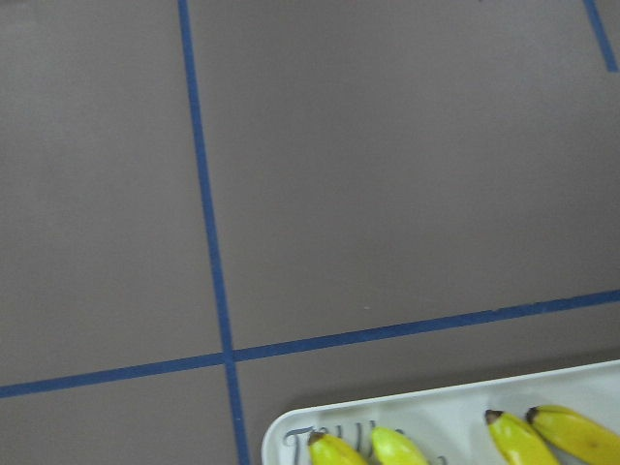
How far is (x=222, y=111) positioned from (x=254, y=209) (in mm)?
105

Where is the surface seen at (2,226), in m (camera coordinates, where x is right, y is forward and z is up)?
(-0.297, 0.433, 0.009)

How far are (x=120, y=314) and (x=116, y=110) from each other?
0.200m

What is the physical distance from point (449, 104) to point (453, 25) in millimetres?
84

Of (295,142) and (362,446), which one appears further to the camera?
(295,142)

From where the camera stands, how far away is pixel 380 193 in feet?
1.367

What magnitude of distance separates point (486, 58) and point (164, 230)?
0.350 m

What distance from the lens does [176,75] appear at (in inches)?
17.79

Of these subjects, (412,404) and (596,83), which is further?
(596,83)

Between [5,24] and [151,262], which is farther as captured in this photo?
[5,24]

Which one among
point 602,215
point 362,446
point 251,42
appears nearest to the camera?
point 362,446

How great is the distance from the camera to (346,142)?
428 millimetres

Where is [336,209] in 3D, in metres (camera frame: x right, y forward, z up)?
(0.024, 0.416, 0.023)

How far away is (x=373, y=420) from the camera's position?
0.378 m

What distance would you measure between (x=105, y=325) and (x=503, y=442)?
1.145ft

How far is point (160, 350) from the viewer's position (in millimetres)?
402

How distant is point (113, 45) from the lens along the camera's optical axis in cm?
46.3

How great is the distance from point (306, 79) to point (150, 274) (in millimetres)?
239

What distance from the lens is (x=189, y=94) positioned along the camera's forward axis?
0.447 m

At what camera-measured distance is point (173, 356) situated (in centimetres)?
40.0

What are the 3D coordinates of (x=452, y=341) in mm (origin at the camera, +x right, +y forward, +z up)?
(123, 388, -92)

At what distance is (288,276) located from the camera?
40.7 cm

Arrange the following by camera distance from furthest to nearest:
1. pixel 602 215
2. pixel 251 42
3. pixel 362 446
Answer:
pixel 251 42, pixel 602 215, pixel 362 446
